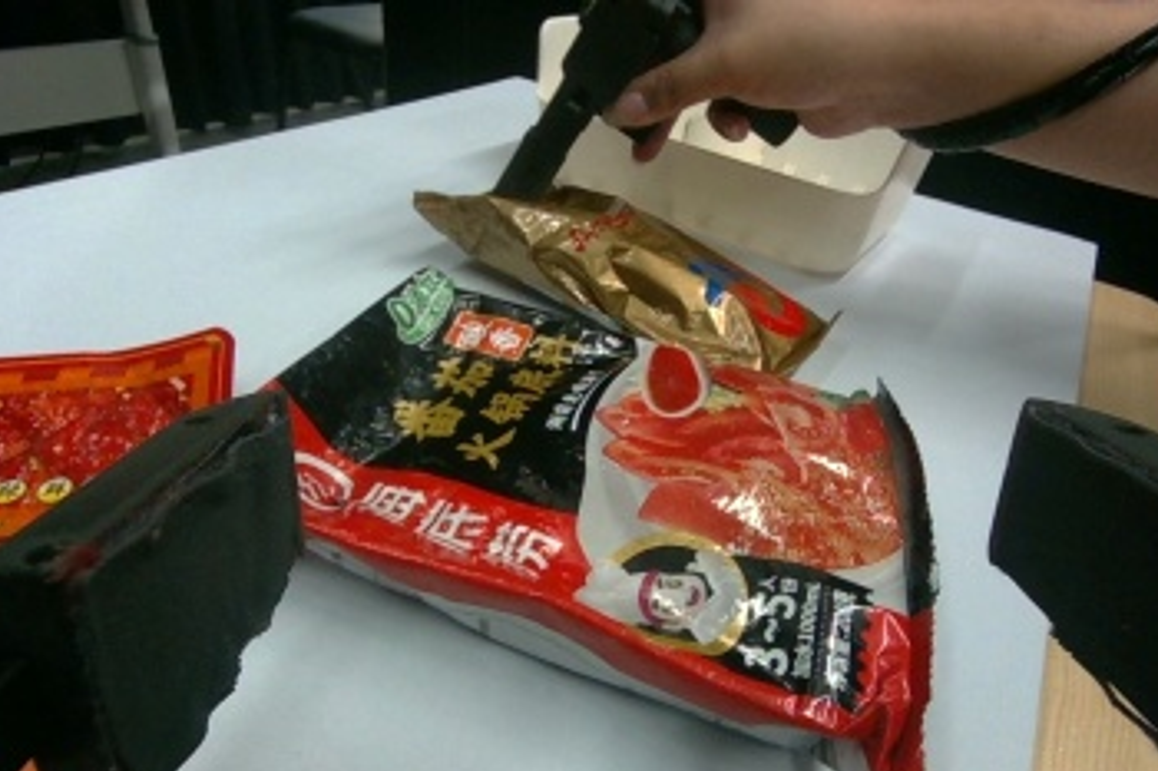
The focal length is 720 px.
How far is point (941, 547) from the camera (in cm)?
24.2
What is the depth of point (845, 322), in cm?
36.1
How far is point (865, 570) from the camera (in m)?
0.179
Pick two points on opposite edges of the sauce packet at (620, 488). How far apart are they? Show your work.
Real size ≈ 19.5 cm
Opposite edges: (300, 360), (930, 612)
Size in pixels = sqrt((930 - 300)^2 + (612 - 360)^2) = 679 px
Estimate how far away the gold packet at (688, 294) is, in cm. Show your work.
Real size ≈ 16.9 cm
Opposite edges: (470, 195), (810, 350)
Size in pixels = sqrt((810 - 470)^2 + (350 - 195)^2) = 374 px
Depth = focal length * real size / size in pixels = 720 * 16.9 / 374 = 32.5 cm
